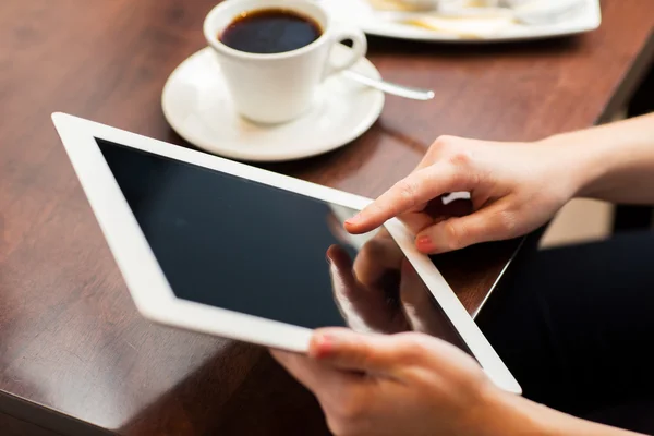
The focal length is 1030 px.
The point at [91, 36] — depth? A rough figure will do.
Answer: 0.75 meters.
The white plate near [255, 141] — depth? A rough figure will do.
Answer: 0.65 meters.
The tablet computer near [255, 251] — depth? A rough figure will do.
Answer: 0.54 meters.
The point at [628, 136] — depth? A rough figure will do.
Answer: 0.65 meters.
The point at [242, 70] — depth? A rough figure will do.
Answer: 0.63 meters.
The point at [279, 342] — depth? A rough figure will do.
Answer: 0.48 meters.
